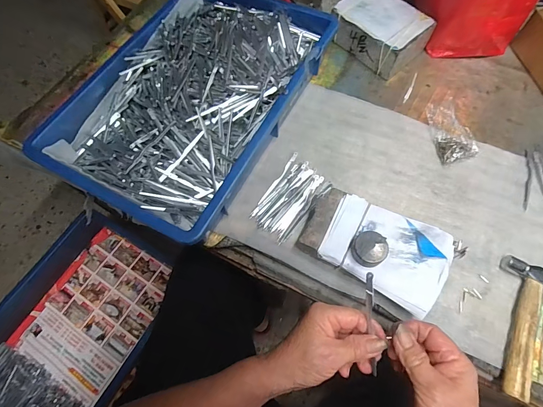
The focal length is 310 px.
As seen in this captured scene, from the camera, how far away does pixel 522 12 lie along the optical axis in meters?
0.459

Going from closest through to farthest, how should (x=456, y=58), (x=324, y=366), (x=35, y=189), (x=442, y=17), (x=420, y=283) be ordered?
(x=324, y=366)
(x=420, y=283)
(x=442, y=17)
(x=456, y=58)
(x=35, y=189)

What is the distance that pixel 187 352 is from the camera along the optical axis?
58.3cm

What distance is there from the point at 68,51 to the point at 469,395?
157.1 cm

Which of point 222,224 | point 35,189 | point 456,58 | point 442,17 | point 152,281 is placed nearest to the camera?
point 222,224

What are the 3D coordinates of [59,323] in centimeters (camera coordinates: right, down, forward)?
(-42.2, 23.8, 63.5)

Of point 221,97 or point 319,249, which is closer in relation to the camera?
point 319,249

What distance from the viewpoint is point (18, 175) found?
0.956 m

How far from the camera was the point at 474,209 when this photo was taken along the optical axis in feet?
1.417

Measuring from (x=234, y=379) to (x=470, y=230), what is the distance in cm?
34.8

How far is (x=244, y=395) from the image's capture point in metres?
0.291

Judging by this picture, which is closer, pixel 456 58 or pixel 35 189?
pixel 456 58

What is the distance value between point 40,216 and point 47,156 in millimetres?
746

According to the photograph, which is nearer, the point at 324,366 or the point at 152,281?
the point at 324,366

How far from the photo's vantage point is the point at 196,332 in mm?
592

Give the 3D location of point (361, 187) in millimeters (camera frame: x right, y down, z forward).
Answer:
(131, -24, 456)

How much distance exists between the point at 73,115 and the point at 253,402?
43.3 cm

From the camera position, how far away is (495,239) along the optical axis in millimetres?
416

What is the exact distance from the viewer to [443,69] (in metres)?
0.533

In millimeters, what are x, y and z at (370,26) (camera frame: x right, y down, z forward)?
(158, -284, 492)

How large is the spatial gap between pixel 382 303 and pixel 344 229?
97mm

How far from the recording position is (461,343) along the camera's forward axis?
1.211 ft

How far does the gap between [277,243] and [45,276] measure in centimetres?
51.2
